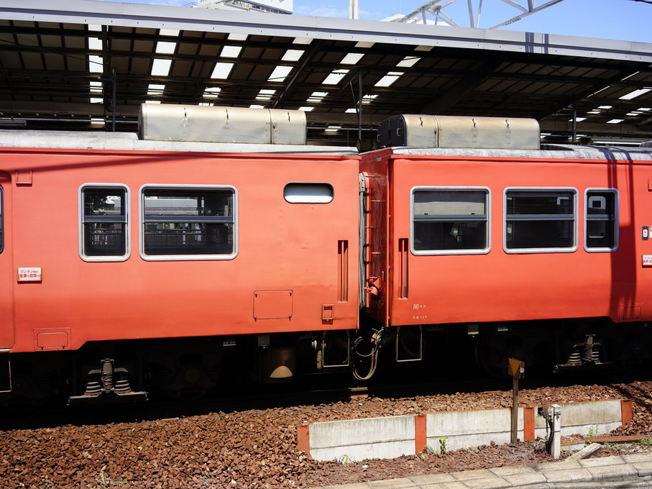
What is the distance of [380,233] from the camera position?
775 cm

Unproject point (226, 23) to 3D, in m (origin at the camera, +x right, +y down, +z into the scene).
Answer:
(-1.69, -3.75, 9.90)

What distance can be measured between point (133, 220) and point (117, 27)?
5045mm

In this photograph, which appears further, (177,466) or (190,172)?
(190,172)

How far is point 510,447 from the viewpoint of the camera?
20.7 feet

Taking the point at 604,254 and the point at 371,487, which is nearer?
the point at 371,487

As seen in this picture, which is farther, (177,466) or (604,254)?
(604,254)

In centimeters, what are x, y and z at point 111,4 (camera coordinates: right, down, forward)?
(-340, -381, 928)

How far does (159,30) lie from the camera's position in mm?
10186

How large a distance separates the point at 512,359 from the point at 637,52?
8726 millimetres

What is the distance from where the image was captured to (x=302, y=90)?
13757 mm

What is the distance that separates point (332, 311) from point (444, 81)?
827 centimetres

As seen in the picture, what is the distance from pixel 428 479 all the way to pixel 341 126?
13149 millimetres

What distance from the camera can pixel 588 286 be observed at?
8229 mm

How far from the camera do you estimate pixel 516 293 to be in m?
7.95

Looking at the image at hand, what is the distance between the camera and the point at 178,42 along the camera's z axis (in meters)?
10.6

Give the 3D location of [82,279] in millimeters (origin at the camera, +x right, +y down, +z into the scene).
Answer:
(-2734, 391, 6549)

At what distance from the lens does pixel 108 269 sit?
21.7 feet

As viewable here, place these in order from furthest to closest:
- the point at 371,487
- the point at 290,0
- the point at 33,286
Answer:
the point at 290,0 → the point at 33,286 → the point at 371,487

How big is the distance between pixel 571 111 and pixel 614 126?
3270mm

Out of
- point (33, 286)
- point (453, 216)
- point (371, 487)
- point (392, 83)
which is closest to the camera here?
point (371, 487)

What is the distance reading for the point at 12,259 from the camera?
6.38 meters

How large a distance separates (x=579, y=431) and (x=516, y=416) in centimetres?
94
